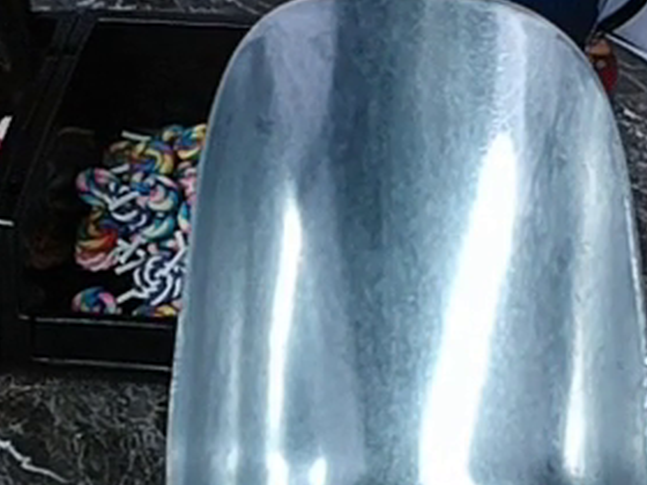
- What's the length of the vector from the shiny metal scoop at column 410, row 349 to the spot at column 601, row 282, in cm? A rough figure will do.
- 3 centimeters
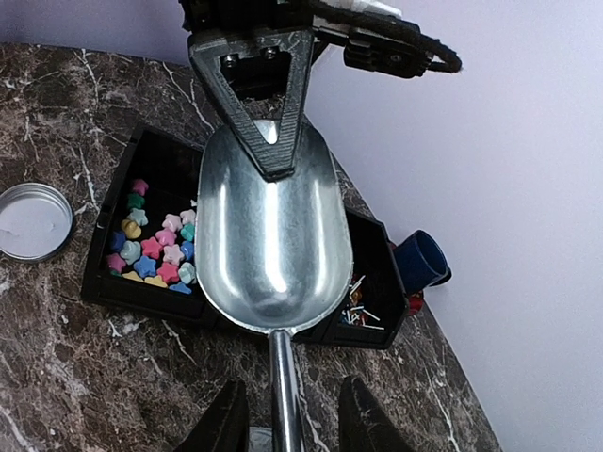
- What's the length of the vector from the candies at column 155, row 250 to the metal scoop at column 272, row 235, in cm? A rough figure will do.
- 18 centimeters
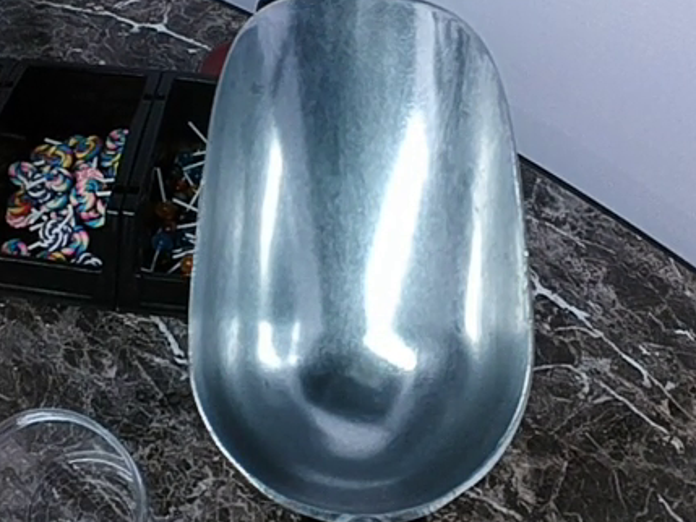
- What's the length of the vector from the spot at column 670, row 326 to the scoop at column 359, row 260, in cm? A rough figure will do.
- 49 centimeters
